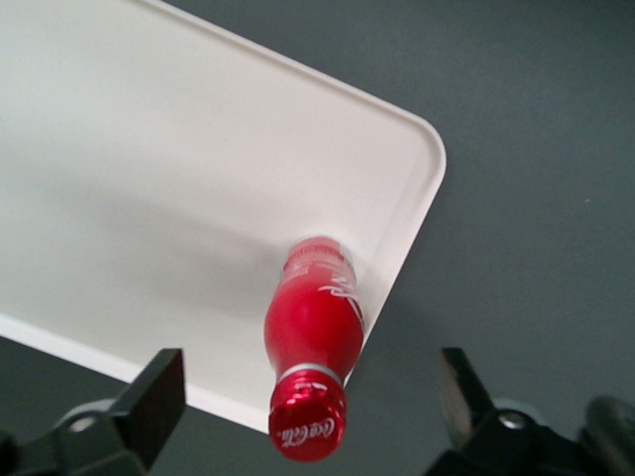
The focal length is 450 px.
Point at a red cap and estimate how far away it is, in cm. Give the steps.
Pixel: (308, 401)
Opposite edges: (269, 415), (344, 415)
Apparent size = 344 - 269 = 75 px
Physical size ≈ 2.6 cm
Distance from the camera = focal length · physical size / apparent size = 450 · 2.6 / 75 = 15.6 cm
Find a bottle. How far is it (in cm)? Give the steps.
Pixel: (315, 318)
Opposite edges: (267, 349), (360, 349)
Apparent size = 360 - 267 = 93 px
Physical size ≈ 4.1 cm
Distance from the camera = focal length · physical size / apparent size = 450 · 4.1 / 93 = 19.8 cm
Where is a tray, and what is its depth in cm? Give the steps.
Pixel: (150, 156)
Opposite edges: (62, 358), (212, 25)
Apparent size = √((212 - 62)² + (358 - 25)²) = 365 px
Physical size ≈ 25.8 cm
Distance from the camera = focal length · physical size / apparent size = 450 · 25.8 / 365 = 31.8 cm
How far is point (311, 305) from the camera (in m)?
0.203
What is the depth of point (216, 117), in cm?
30.1
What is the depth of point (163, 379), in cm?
13.1
